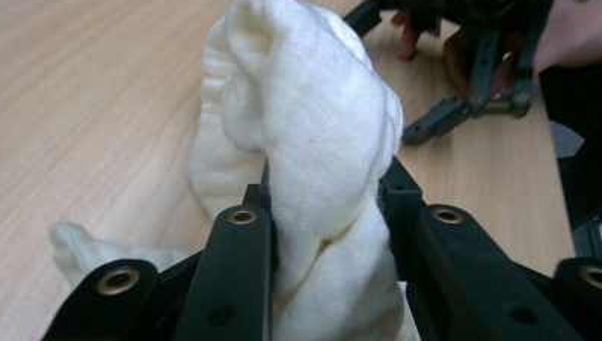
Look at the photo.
Query: Need to know the nearer one: the white cloth at pixel x=316, y=127 or pixel x=83, y=227.
Result: The white cloth at pixel x=316, y=127
Query: How far is it from the white cloth at pixel x=316, y=127 over to pixel x=469, y=211?
Result: About 163 millimeters
Query: Seen from the camera, which is farther off, pixel x=104, y=273 or pixel x=479, y=174?
Result: Pixel x=479, y=174
Query: Between pixel x=326, y=89 and pixel x=83, y=227, what's the distance?
Result: About 131 millimeters
Query: How much distance lies between pixel x=565, y=36 and pixel x=115, y=20, point to point?
Result: About 298 millimeters
